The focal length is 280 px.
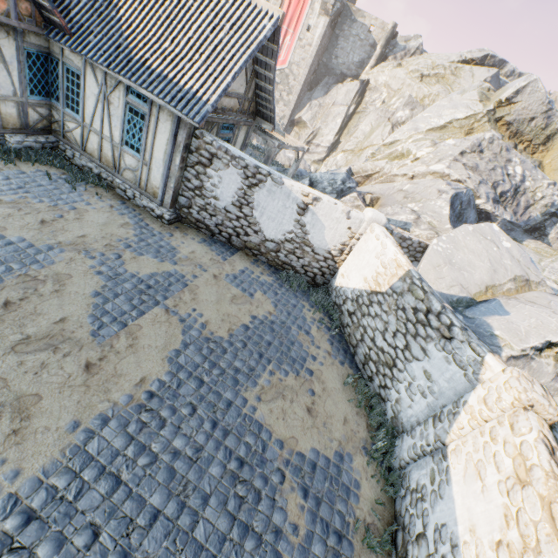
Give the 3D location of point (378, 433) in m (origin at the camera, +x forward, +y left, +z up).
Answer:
(6.44, -2.30, -3.57)

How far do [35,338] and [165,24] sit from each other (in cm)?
855

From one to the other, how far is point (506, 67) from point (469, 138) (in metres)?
26.2

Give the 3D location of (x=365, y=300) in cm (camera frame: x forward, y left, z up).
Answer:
(827, -257, -63)

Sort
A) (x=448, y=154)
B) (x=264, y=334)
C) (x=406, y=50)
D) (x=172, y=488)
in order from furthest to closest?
1. (x=406, y=50)
2. (x=448, y=154)
3. (x=264, y=334)
4. (x=172, y=488)

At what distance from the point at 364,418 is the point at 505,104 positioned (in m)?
26.6

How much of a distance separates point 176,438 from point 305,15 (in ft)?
142

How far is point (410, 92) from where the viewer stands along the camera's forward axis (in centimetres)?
2944

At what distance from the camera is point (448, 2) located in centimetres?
7056

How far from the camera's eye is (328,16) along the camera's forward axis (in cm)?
3150

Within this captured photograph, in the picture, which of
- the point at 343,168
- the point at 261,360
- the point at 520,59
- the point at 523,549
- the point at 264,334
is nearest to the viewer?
the point at 523,549

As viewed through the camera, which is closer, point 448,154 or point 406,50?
point 448,154

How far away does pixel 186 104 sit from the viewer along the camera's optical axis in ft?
23.5

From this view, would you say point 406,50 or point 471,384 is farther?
point 406,50

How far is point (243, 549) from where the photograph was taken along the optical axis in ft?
13.2

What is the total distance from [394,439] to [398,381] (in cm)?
129

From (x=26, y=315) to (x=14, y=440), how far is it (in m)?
2.30

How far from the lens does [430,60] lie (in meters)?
30.1

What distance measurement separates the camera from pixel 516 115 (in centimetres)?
2102

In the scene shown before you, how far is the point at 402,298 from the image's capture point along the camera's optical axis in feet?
23.4

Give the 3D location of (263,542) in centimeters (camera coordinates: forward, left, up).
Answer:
(419, 23, -396)

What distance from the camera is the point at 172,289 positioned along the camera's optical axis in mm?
7199

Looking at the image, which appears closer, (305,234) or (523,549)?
(523,549)
